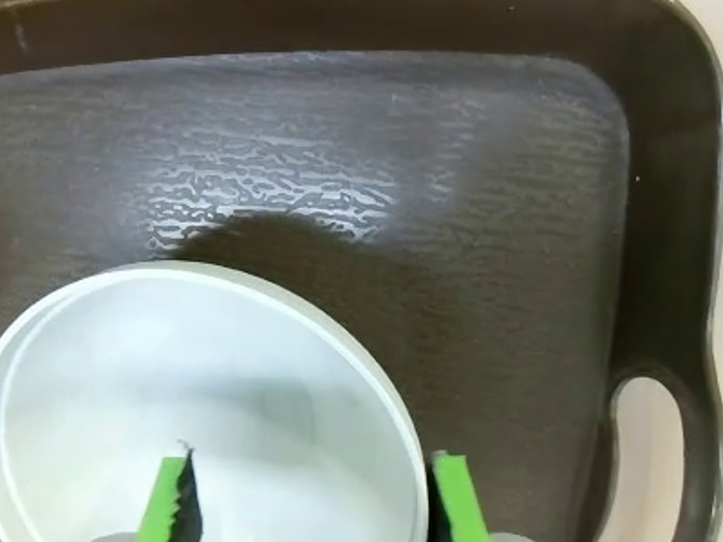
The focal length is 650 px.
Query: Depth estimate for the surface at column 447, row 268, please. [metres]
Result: around 0.179 metres
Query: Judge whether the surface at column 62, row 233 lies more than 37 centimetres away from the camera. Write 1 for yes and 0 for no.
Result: 0
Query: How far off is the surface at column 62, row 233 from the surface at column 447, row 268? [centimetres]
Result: around 11.5 centimetres
